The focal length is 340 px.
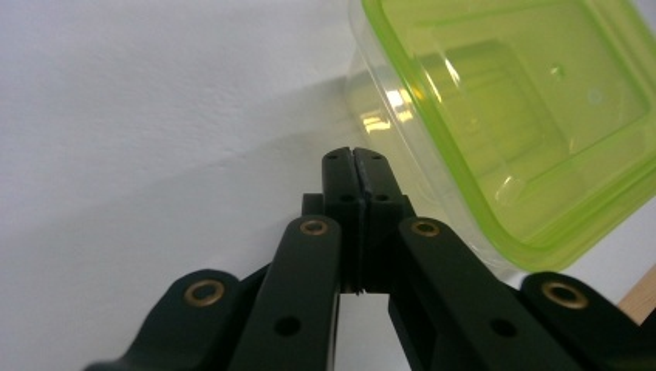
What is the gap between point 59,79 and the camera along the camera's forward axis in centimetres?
10.6

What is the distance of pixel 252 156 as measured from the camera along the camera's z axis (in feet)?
0.399

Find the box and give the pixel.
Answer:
(511, 116)

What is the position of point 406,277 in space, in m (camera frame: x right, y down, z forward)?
(0.017, 0.020, 0.074)

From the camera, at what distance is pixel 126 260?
0.319 feet

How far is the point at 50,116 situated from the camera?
0.102 meters

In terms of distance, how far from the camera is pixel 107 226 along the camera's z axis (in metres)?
0.098

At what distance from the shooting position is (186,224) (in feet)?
0.348

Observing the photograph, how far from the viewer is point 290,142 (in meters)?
0.129

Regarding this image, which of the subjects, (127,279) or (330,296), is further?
(127,279)

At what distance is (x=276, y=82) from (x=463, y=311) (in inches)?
4.35

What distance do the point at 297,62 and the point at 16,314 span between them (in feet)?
0.399

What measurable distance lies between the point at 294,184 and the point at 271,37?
0.065 meters

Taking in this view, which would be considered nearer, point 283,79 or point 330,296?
point 330,296

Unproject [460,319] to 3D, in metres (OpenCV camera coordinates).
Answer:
(0.020, 0.020, 0.051)

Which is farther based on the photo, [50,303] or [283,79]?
[283,79]

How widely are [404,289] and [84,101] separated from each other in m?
0.112

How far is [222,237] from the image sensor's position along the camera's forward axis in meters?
0.109
